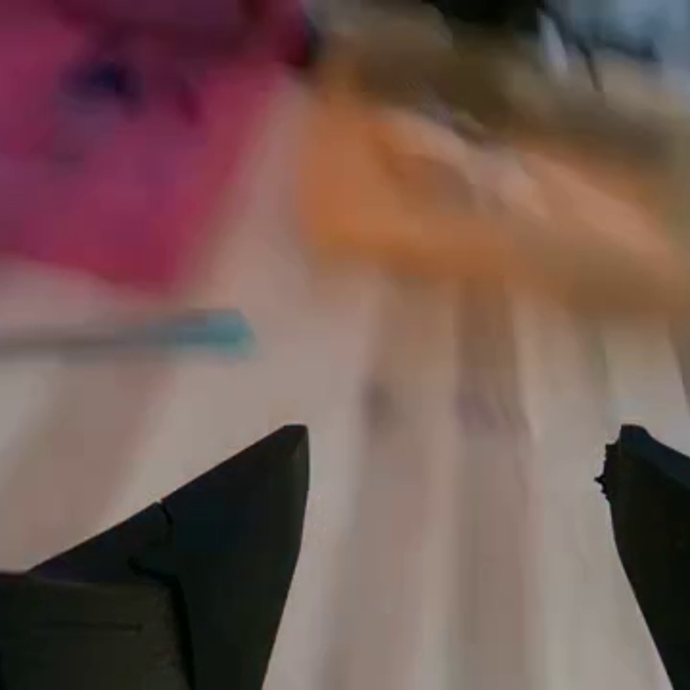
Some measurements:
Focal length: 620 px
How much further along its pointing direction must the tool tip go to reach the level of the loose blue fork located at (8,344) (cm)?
about 15.9 cm
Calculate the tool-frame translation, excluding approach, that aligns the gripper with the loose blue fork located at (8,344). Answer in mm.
left 183 mm, down 38 mm
